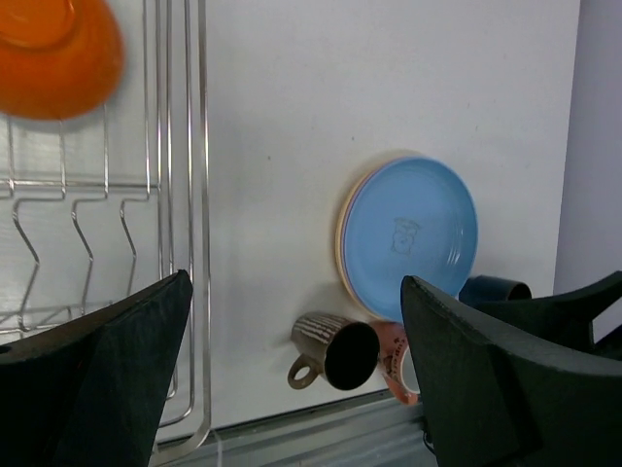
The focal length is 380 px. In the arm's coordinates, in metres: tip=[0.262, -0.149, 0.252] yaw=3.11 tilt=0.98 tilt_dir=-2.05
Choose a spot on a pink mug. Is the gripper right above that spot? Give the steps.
Pink mug: pixel (396, 365)
Where the gripper would land: (165, 245)
Gap right in the picture: about 0.217 m
Gap up in the picture: about -0.128 m
Picture right, in the arm's axes = (cos(yaw), sin(yaw)) = (cos(3.11), sin(3.11)) = (-1.000, 0.032)
Picture up, in the arm's axes = (-sin(yaw), cos(yaw)) = (-0.032, -1.000)
Move = gap right * picture right + gap up * picture up = 0.217 * (-1.000, 0.032) + (-0.128) * (-0.032, -1.000) = (-0.213, 0.135) m
Goal = tip + move = (0.262, -0.149) + (-0.213, 0.135) = (0.049, -0.014) m
Distance to move = sqrt((-0.213)^2 + 0.135^2) = 0.252 m
Lined up (within 0.02 m)? 0.252 >= 0.02, so no
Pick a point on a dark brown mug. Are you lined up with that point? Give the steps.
Dark brown mug: pixel (328, 333)
Where the gripper would land: (165, 245)
Gap right in the picture: about 0.133 m
Gap up in the picture: about -0.082 m
Picture right, in the arm's axes = (cos(yaw), sin(yaw)) = (cos(3.11), sin(3.11)) = (-1.000, 0.032)
Picture up, in the arm's axes = (-sin(yaw), cos(yaw)) = (-0.032, -1.000)
Move = gap right * picture right + gap up * picture up = 0.133 * (-1.000, 0.032) + (-0.082) * (-0.032, -1.000) = (-0.130, 0.086) m
Goal = tip + move = (0.262, -0.149) + (-0.130, 0.086) = (0.132, -0.063) m
Distance to move = sqrt((-0.130)^2 + 0.086^2) = 0.156 m
Lined up (within 0.02 m)? 0.156 >= 0.02, so no
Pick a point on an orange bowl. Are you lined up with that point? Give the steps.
Orange bowl: pixel (61, 46)
Where the gripper would land: (165, 245)
Gap right in the picture: about -0.078 m
Gap up in the picture: about 0.133 m
Picture right, in the arm's axes = (cos(yaw), sin(yaw)) = (cos(3.11), sin(3.11)) = (-1.000, 0.032)
Picture up, in the arm's axes = (-sin(yaw), cos(yaw)) = (-0.032, -1.000)
Move = gap right * picture right + gap up * picture up = -0.078 * (-1.000, 0.032) + 0.133 * (-0.032, -1.000) = (0.074, -0.135) m
Goal = tip + move = (0.262, -0.149) + (0.074, -0.135) = (0.336, -0.284) m
Distance to move = sqrt(0.074^2 + (-0.135)^2) = 0.154 m
Lined up (within 0.02 m)? 0.154 >= 0.02, so no
